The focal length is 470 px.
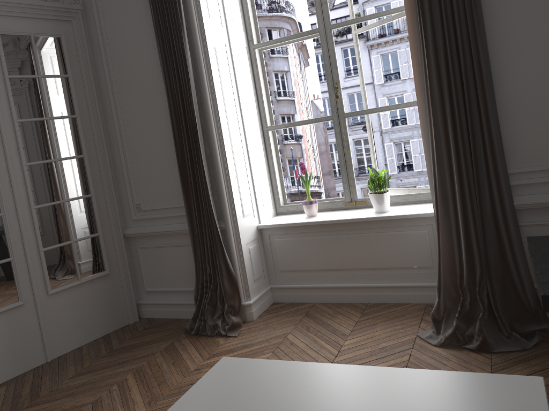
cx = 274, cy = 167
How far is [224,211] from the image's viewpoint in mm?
3701

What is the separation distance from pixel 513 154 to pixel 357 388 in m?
2.15

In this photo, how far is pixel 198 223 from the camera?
3.75 metres

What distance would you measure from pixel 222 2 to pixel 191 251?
6.85ft

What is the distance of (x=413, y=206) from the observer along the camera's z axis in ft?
12.1

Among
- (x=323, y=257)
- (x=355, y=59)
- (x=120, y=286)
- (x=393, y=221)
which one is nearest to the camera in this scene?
(x=393, y=221)

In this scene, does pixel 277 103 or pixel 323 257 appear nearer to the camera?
pixel 323 257

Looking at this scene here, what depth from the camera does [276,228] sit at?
3.99 metres

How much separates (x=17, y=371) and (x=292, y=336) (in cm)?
201

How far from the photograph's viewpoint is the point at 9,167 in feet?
11.4

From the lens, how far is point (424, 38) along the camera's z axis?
291 cm

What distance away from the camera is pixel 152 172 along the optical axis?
402 centimetres

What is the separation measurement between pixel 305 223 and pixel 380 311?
0.87m

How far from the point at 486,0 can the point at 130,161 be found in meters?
2.97

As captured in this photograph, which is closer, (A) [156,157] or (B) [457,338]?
(B) [457,338]

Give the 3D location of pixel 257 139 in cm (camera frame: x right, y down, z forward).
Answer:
(-15, -24, 416)

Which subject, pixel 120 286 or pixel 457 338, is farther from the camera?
pixel 120 286

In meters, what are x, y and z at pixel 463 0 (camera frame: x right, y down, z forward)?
(1.11, -0.98, 2.79)

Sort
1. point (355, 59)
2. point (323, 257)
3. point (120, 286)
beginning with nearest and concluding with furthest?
point (323, 257)
point (120, 286)
point (355, 59)

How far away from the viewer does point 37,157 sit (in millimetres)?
3657

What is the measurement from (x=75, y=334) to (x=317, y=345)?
1979mm

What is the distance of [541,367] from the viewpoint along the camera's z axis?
2.47m

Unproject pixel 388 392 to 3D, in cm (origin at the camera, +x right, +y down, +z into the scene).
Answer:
(28, 56, 117)
